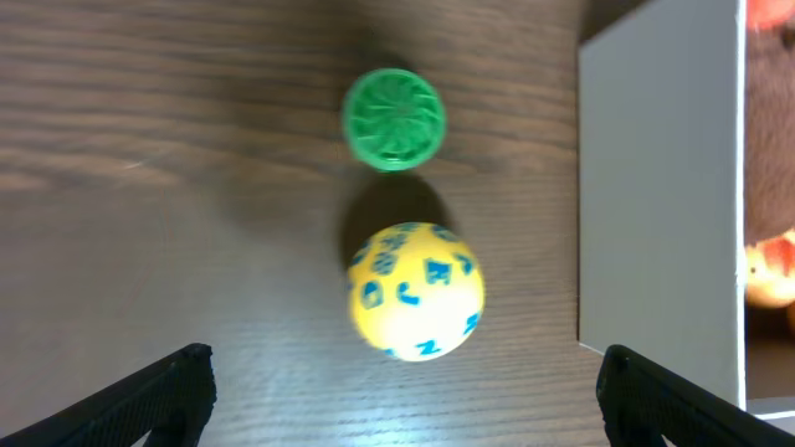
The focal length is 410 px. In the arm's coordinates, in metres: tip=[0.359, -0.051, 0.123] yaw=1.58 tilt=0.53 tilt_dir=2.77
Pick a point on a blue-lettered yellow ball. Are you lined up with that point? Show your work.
Blue-lettered yellow ball: pixel (415, 279)
Spot straight below the gripper: (357, 306)
Gap right in the image ≈ 0.022 m
Gap up in the image ≈ 0.013 m
Image right, in the arm's axes = (cos(yaw), sin(yaw)) = (cos(1.58), sin(1.58)) = (-0.009, 1.000)
Image up, in the arm's axes = (-sin(yaw), cos(yaw)) = (-1.000, -0.009)
Move = gap right * image right + gap up * image up = 0.022 * (-0.009, 1.000) + 0.013 * (-1.000, -0.009) = (-0.013, 0.022) m
New position = tip + move = (0.359, -0.051) + (-0.013, 0.022) = (0.346, -0.029) m
Distance to move = sqrt((-0.013)^2 + 0.022^2) = 0.026 m
Lined up (within 0.02 m)? 0.026 >= 0.02, so no
